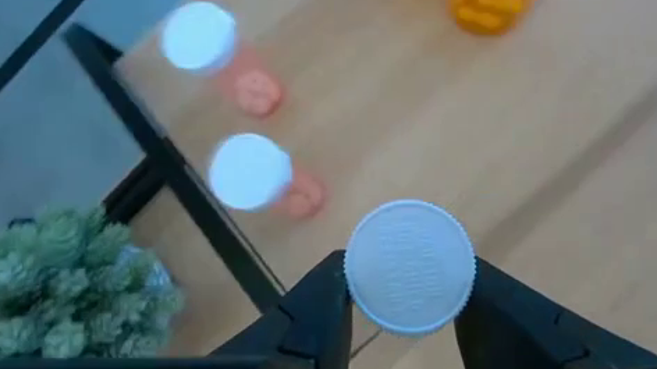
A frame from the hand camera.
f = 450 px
Going straight to the spiky green plant from the white cap at [408, 266], does the wrist move toward the image's left or right side?
Left.
After exchanging the positions of the white cap at [408, 266] and the spiky green plant, would the camera see the spiky green plant as the nearer of the two?
Yes.
Suppose the spiky green plant were placed in the white cap at [408, 266]'s spot. Would it appear larger in the camera image than it does now?
Yes.
If you rotated the image a full 360 degrees, which side of the spiky green plant would the white cap at [408, 266] be on, right or left?
Right.
